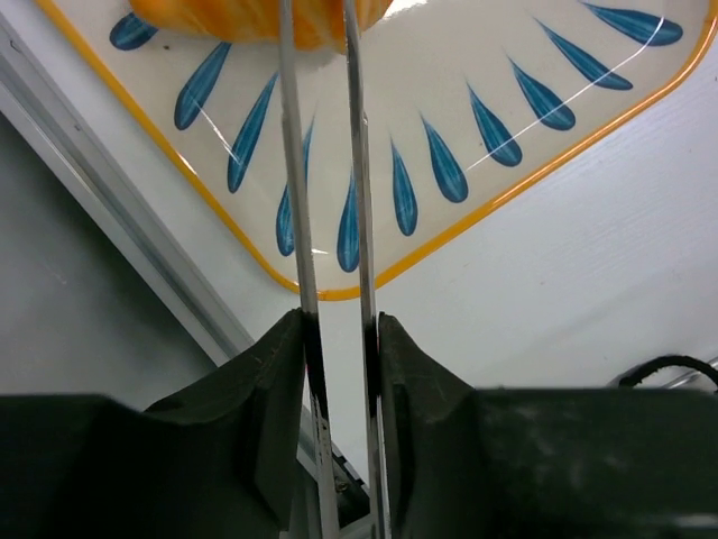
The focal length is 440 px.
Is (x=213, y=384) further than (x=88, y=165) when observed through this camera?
No

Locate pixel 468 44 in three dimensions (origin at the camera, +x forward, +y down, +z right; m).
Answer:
(0.211, -0.109, 0.051)

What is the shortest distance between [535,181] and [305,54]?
0.138 m

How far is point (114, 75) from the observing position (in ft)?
0.619

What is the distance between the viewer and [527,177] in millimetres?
241

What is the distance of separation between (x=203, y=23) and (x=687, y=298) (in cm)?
34.0

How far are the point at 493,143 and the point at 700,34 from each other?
121 mm

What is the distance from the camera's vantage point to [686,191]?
27.1 centimetres

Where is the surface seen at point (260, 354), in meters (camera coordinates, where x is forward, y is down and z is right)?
(0.105, 0.020, -0.025)

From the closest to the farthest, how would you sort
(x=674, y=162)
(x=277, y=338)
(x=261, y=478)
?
(x=261, y=478) < (x=277, y=338) < (x=674, y=162)

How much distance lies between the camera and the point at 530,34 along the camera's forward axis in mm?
214

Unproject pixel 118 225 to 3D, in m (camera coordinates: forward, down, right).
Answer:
(0.236, -0.024, -0.132)

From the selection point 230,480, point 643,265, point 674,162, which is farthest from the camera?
point 643,265

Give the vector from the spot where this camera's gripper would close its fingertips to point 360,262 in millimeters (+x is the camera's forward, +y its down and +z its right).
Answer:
(89, -23, 5)

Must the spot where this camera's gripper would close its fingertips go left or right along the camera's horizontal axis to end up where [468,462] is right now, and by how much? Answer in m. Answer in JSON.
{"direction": "right", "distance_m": 0.018}

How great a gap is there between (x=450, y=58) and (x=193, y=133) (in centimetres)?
12.8

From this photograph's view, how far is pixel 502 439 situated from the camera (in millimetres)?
36

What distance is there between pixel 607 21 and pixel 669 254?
156 millimetres

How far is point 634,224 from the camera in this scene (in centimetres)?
27.4

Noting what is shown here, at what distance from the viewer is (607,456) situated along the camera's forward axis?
0.101 ft

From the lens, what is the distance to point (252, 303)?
0.246 metres

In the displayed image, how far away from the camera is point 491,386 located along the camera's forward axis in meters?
0.305

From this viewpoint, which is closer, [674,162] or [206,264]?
[206,264]

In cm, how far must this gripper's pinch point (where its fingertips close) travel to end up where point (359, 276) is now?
9.4

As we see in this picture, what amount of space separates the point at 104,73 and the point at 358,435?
256 millimetres

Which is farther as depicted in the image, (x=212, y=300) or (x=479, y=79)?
(x=212, y=300)

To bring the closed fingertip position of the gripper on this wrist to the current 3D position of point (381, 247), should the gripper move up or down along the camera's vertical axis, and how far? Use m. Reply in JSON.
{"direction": "up", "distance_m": 0.031}
